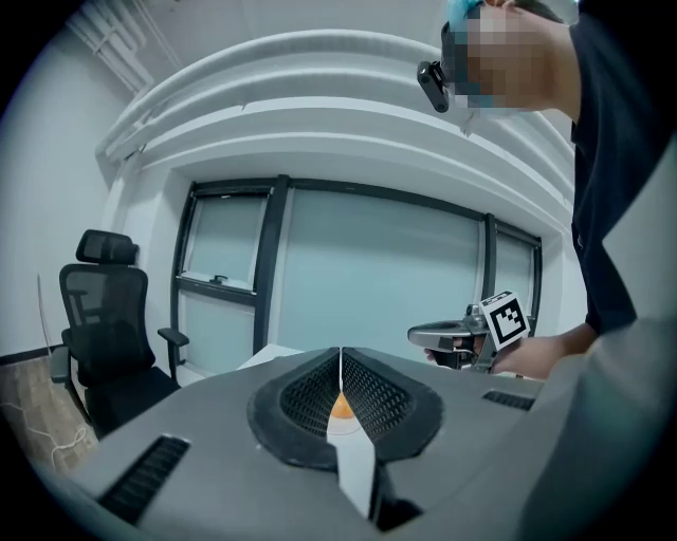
From where the picture was taken, the point at (252, 137) is about 83 cm away.
From the lens, the point at (400, 283) is about 113 cm away.
Relative to the camera, the point at (433, 300) sits at a depth of 112 cm.
The point at (400, 283) and the point at (252, 137) are 149 cm apart.
The depth at the point at (446, 308) is 112 cm.
The depth of the point at (443, 265) is 113 cm.
The estimated depth of the point at (374, 248) from the camera is 114 cm.
